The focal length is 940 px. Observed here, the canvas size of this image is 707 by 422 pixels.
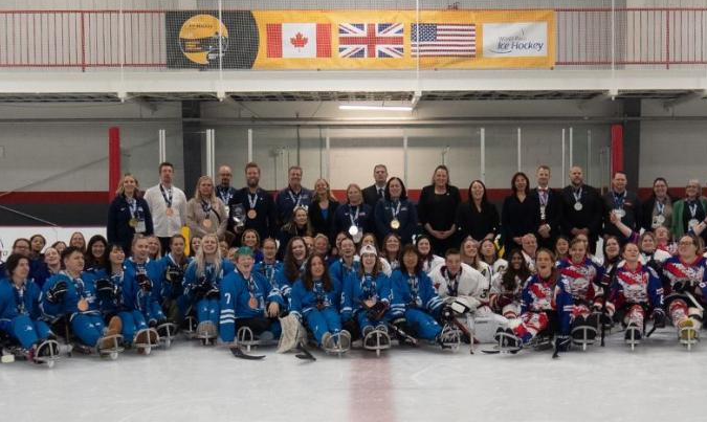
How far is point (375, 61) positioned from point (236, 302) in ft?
26.1

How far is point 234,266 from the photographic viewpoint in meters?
9.85

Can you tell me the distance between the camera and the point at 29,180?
20460 millimetres

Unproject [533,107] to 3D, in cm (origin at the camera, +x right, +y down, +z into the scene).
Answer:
(386, -222, 1986)

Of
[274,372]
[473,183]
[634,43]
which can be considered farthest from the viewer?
[634,43]

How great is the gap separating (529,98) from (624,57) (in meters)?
2.10

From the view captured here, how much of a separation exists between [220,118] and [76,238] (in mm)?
9941

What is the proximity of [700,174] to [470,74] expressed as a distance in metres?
6.50

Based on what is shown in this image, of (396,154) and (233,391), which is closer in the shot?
(233,391)

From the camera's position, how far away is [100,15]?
19339 millimetres

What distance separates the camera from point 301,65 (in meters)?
16.6

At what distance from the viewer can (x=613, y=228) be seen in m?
12.5

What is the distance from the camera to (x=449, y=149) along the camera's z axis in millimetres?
19801

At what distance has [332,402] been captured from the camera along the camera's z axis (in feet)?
24.0

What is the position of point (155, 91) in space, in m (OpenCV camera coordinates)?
(-3.54, -2.14, 16.91)

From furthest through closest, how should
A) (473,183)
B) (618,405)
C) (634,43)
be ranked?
(634,43) → (473,183) → (618,405)

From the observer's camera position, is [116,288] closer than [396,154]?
Yes

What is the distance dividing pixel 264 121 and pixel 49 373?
1161 centimetres

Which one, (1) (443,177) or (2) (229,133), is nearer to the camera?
(1) (443,177)

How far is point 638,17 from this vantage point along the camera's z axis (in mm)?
18628

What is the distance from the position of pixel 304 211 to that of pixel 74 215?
10.9 meters

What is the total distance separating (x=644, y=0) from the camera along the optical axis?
18709 mm

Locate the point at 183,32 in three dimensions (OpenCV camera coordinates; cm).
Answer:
(-305, -321, 1696)
